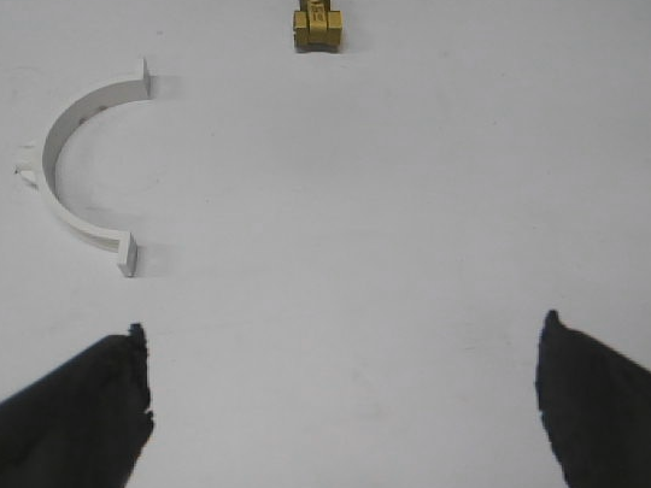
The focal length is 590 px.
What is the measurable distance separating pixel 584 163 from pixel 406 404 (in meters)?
0.219

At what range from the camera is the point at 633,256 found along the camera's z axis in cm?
39.0

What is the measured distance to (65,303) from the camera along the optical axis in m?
0.349

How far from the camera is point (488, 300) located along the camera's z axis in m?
0.369

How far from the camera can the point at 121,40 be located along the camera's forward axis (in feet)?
1.422

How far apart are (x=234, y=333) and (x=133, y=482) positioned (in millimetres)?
92

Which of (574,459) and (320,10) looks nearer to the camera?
(574,459)

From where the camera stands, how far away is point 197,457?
319mm

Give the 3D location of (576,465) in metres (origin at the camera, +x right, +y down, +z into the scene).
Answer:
(0.040, 0.035, 0.094)

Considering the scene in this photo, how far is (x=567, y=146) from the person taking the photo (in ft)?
1.394

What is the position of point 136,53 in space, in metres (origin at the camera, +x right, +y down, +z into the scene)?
(-0.136, -0.137, 0.430)

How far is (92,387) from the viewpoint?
9.0 centimetres

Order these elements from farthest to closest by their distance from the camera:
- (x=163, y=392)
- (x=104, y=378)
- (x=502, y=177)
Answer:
(x=502, y=177)
(x=163, y=392)
(x=104, y=378)

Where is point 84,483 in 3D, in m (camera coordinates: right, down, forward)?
(-0.035, 0.034, 0.087)

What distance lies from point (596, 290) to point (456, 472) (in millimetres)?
149

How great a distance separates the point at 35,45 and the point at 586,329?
1.375 ft

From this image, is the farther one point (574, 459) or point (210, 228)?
point (210, 228)

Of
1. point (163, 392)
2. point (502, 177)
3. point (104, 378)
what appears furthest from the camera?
point (502, 177)

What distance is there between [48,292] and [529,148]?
33.0cm

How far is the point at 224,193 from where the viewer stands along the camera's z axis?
38.8 centimetres

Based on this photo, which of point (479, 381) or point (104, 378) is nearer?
point (104, 378)

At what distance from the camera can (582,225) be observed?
39.7 centimetres

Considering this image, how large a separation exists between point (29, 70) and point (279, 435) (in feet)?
0.989
